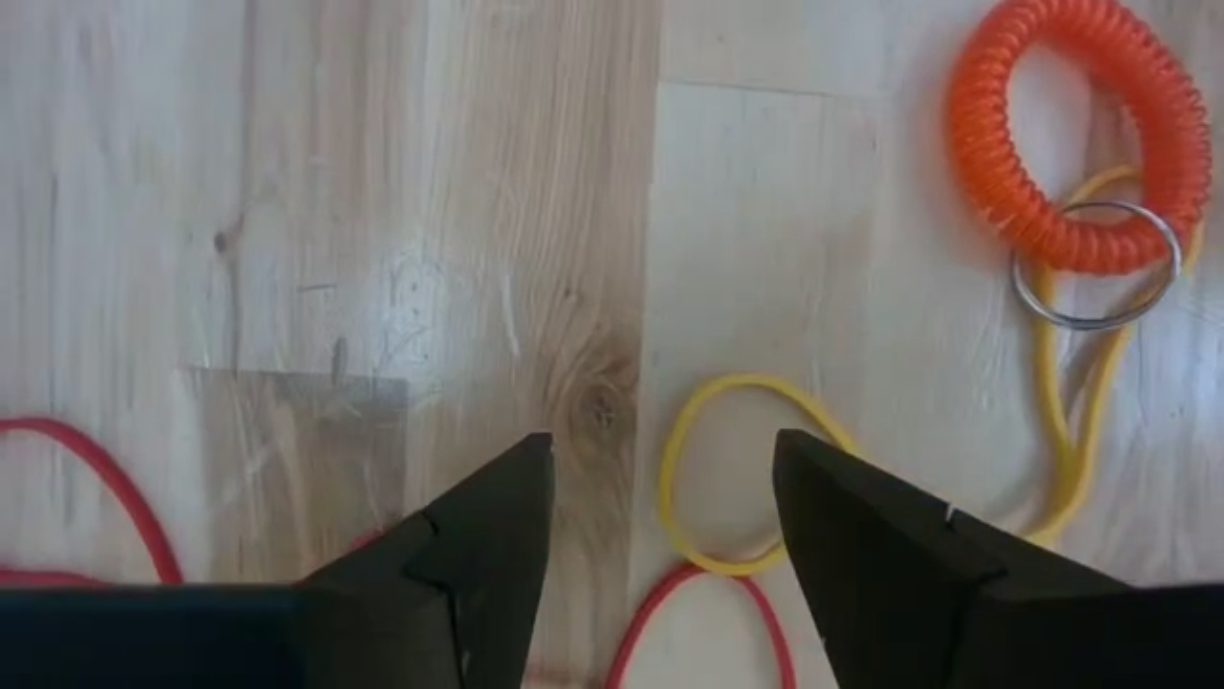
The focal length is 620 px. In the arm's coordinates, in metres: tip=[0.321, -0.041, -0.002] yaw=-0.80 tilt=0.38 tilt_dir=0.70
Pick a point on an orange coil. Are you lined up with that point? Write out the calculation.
Orange coil: pixel (1094, 31)
Going straight down, the gripper lands at: (667, 451)
Error right in the image ≈ 0.081 m
Error up in the image ≈ 0.079 m
Image right, in the arm's axes = (cos(yaw), sin(yaw)) = (cos(-0.80), sin(-0.80)) = (0.697, -0.717)
Image up, in the arm's axes = (-sin(yaw), cos(yaw)) = (0.717, 0.697)
Move = error right × image right + error up × image up = 0.081 × (0.697, -0.717) + 0.079 × (0.717, 0.697) = (0.113, -0.003) m
Goal = tip + move = (0.321, -0.041) + (0.113, -0.003) = (0.434, -0.044) m
Distance to move = √(0.113² + (-0.003)²) = 0.113 m
Lined up (within 0.02 m)? 0.113 ≥ 0.02, so no
